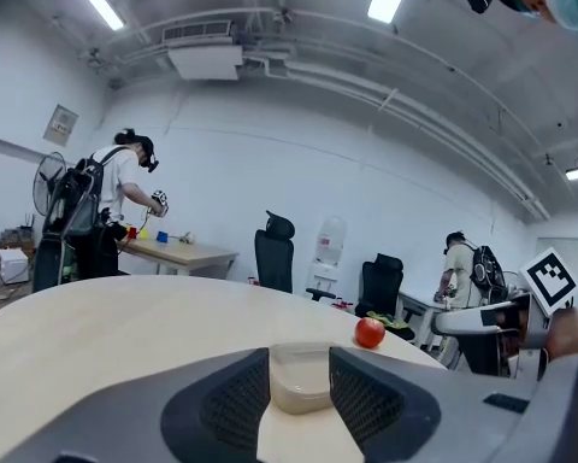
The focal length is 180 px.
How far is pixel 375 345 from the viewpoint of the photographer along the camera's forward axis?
0.391 meters

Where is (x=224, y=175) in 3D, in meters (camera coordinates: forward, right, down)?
(2.205, -0.792, -0.700)

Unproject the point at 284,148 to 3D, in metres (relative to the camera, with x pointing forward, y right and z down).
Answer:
(2.238, -0.061, -1.036)

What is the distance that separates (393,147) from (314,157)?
1.118 metres

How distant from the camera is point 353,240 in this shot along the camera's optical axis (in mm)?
2080

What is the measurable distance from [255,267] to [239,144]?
1.562m

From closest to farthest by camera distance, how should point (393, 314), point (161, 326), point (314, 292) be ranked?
point (161, 326)
point (314, 292)
point (393, 314)

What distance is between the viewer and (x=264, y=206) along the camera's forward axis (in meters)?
2.150

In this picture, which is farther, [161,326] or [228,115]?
[228,115]

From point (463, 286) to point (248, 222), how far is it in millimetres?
2367

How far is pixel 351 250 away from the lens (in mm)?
2067

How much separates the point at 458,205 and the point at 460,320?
3.055 metres

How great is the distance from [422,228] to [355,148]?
1362 millimetres

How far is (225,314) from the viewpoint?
18.16 inches

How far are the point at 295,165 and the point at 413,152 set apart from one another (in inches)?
66.82

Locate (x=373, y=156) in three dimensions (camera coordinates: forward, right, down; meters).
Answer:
(2.208, 1.089, -1.018)

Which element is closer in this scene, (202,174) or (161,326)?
(161,326)

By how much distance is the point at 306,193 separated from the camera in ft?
7.093

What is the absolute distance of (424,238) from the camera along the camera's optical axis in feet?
6.750

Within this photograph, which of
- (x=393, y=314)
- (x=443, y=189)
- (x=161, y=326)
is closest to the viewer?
(x=161, y=326)

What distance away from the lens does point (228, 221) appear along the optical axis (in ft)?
6.999

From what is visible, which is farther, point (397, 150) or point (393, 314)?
point (397, 150)

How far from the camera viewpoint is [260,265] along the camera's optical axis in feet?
3.696
